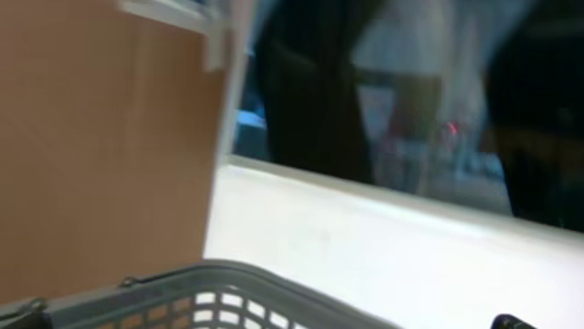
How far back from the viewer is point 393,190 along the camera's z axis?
744mm

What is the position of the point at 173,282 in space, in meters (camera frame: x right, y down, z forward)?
(-0.134, 0.133, 0.495)

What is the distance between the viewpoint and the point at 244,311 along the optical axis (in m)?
0.542

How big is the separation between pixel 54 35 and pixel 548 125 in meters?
0.655

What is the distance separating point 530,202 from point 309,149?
1.160ft

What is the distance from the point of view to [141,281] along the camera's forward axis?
0.464 metres

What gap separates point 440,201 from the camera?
713 mm

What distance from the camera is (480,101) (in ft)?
2.249

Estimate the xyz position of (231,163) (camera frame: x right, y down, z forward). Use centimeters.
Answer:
(-11.6, -0.1, 85.4)

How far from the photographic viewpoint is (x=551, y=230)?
649 millimetres

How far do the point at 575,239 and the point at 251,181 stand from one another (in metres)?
0.509

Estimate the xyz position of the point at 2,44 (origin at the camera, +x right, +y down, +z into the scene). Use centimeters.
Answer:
(-30.6, -12.6, 45.8)

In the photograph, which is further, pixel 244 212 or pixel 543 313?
pixel 244 212

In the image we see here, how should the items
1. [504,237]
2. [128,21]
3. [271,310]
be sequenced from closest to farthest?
[271,310]
[128,21]
[504,237]

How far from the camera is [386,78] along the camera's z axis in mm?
743

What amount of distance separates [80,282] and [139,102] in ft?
0.883

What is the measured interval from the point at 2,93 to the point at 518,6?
677 mm

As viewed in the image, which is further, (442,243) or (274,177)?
(274,177)

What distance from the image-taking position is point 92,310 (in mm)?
418

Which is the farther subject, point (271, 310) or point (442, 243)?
point (442, 243)

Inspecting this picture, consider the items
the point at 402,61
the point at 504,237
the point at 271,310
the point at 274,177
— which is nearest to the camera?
the point at 271,310

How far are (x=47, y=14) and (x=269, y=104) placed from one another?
417 mm

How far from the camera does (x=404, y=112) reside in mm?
733
